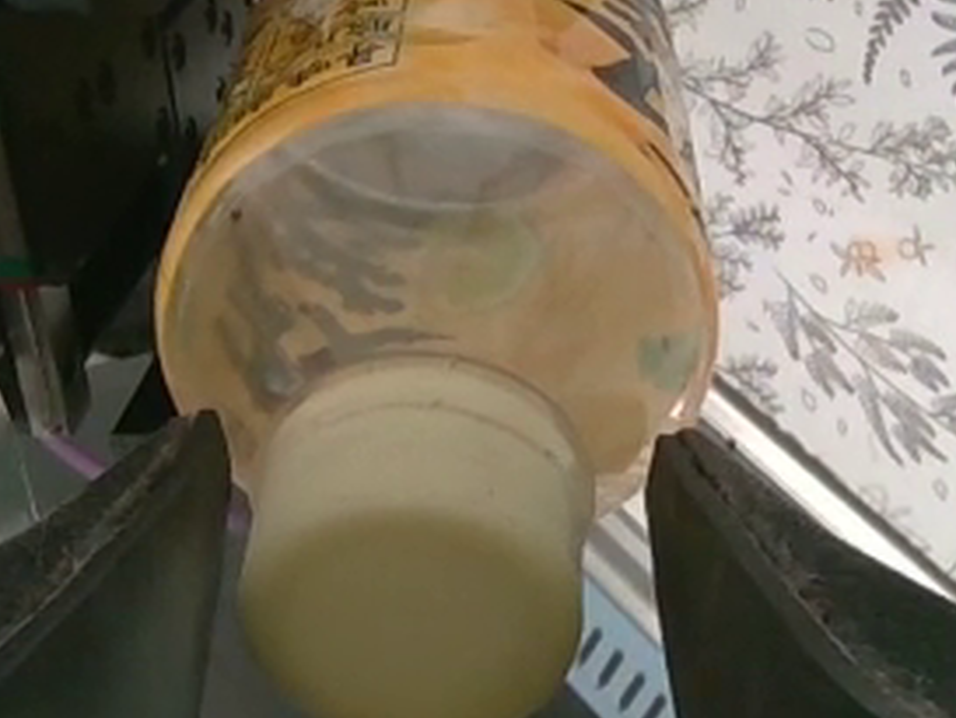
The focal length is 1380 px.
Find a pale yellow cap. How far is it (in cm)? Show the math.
Pixel: (407, 576)
Edge pixels: (249, 537), (584, 565)
Apparent span = sqrt((584 - 249)^2 + (565 - 537)^2) = 336 px
Physical span ≈ 3.1 cm
Depth = focal length * physical span / apparent span = 1380 * 3.1 / 336 = 12.7 cm
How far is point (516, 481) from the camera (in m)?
0.128
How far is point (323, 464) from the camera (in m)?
0.129
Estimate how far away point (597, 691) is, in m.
0.497
